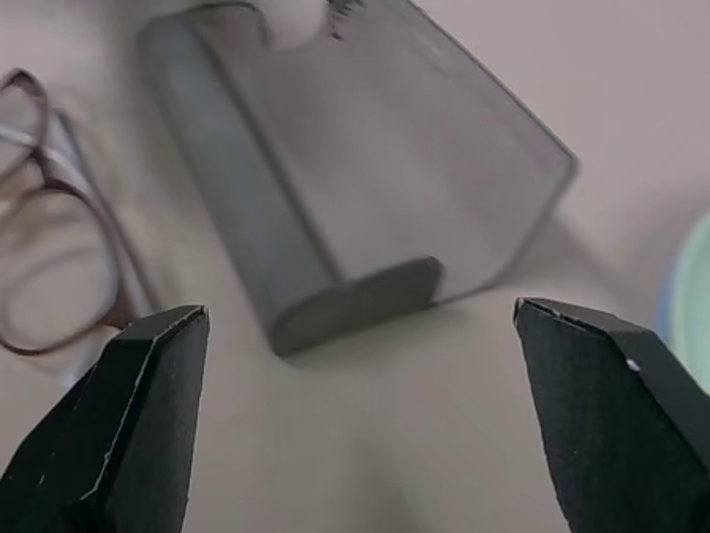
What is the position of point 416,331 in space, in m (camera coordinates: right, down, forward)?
(0.019, 0.020, 0.198)

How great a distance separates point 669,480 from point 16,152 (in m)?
0.227

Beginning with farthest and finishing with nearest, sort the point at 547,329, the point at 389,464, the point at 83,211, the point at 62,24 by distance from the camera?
1. the point at 62,24
2. the point at 83,211
3. the point at 389,464
4. the point at 547,329

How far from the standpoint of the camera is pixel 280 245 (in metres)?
0.183

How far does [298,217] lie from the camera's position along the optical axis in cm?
19.1

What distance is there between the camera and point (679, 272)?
7.85 inches

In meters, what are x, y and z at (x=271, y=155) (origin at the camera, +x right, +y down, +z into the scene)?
(-0.028, -0.037, 0.206)

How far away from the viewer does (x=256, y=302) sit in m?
0.180

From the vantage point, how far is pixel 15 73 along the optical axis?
24.3cm

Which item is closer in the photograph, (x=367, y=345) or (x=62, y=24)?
(x=367, y=345)

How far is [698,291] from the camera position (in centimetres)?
21.0

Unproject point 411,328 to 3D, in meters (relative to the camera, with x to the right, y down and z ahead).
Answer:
(0.017, 0.019, 0.198)

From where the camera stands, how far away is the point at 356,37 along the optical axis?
0.249 meters

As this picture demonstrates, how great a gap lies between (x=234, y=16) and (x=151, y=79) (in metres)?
0.070

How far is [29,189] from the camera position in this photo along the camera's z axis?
0.209 metres

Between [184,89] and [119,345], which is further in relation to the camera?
[184,89]

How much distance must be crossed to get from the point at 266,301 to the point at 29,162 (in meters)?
0.113

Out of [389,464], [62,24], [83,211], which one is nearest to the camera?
[389,464]

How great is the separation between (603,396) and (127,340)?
0.060 m

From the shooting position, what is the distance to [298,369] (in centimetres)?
18.4

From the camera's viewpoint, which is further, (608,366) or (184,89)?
(184,89)

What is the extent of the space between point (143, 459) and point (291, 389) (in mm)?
113
